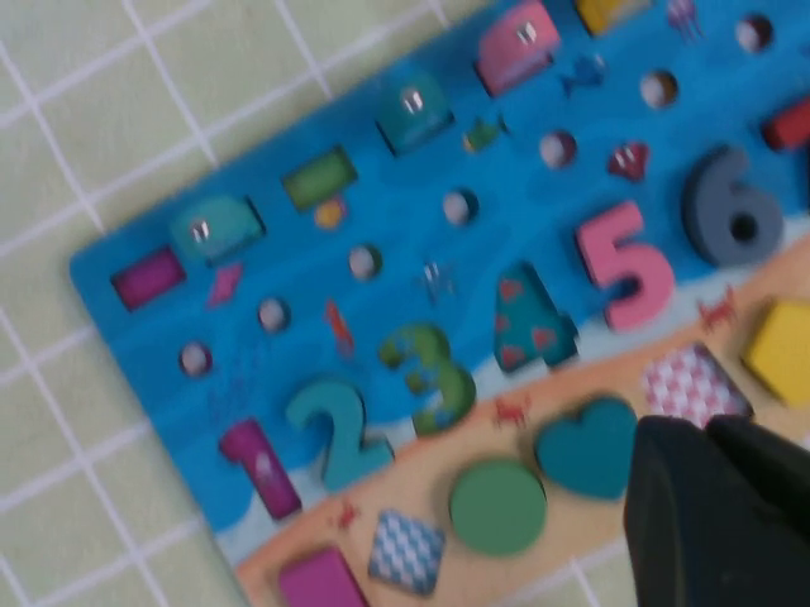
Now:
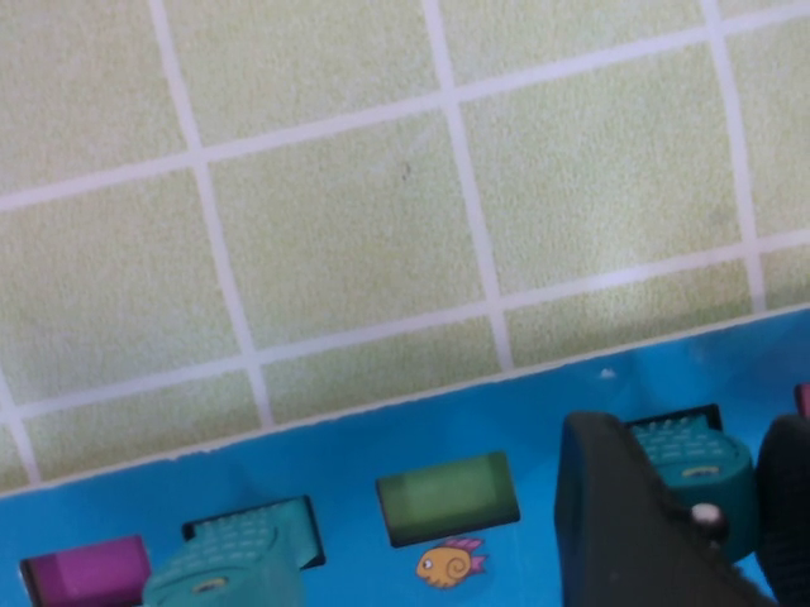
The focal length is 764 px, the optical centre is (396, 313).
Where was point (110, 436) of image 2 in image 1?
[140, 199]
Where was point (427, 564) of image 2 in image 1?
[319, 216]
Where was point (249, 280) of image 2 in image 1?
[189, 95]
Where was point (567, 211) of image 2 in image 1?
[340, 14]
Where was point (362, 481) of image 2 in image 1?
[273, 181]
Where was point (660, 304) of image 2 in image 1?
[400, 49]
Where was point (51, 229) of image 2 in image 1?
[82, 97]
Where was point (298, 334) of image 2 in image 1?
[221, 117]
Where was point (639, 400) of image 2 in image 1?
[400, 98]
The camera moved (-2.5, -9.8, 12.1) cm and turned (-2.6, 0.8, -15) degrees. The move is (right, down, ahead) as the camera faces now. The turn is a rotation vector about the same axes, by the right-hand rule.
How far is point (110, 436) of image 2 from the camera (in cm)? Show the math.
Same point in image 1: (140, 199)
Lens distortion: small
Without the rotation = (140, 199) rotated by (2.6, -0.8, 15) degrees = (169, 98)
Parallax in y = 98 - 436 = -338 px
Pixels from centre = 98 - 313 = -215 px
Depth = (focal length * move down - pixels from centre * move ahead) / parallax = (764 * (-9.8) - (-215) * 12.1) / (-338) = (-7487.2 - (-2601.5)) / (-338) = -4885.7 / (-338) = 14.5 cm
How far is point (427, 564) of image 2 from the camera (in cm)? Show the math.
Same point in image 1: (319, 216)
Lens distortion: small
Without the rotation = (319, 216) rotated by (2.6, -0.8, 15) degrees = (340, 163)
Parallax in y = 163 - 564 = -401 px
Pixels from centre = 163 - 313 = -150 px
Depth = (focal length * move down - pixels from centre * move ahead) / parallax = (764 * (-9.8) - (-150) * 12.1) / (-401) = (-7487.2 - (-1815)) / (-401) = -5672.2 / (-401) = 14.1 cm
